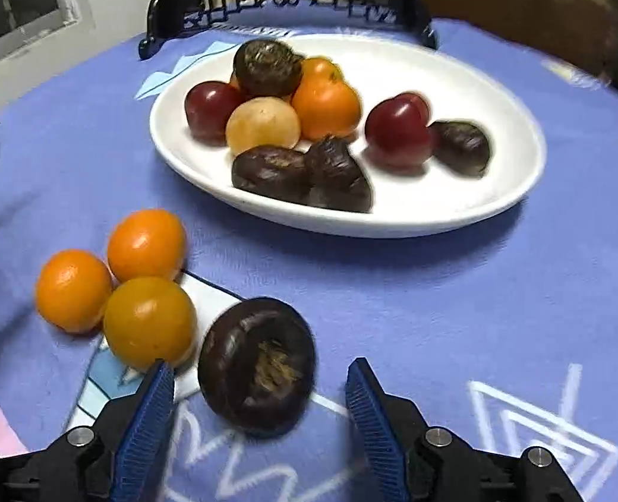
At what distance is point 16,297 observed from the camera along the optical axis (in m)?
0.15

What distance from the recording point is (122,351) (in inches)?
4.60

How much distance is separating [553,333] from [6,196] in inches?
14.61

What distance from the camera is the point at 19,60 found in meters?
0.83

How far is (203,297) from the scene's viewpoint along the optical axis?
0.16m

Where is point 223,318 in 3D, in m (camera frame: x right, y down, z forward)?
(-0.027, 0.022, 0.113)

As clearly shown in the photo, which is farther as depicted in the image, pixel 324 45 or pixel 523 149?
pixel 324 45

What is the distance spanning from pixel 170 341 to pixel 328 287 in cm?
7.2

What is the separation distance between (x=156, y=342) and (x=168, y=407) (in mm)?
23

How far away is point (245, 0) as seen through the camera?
0.42 m

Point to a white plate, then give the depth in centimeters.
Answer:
(486, 119), 23.8 centimeters

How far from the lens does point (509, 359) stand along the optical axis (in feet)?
0.44

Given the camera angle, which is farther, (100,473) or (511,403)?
(511,403)

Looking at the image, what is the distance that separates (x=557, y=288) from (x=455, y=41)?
42.9 centimetres

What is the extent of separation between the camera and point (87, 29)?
990mm

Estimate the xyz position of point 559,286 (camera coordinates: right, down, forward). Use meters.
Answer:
(0.133, 0.016, 0.159)

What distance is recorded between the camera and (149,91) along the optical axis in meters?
0.32

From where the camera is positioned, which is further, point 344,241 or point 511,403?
point 344,241
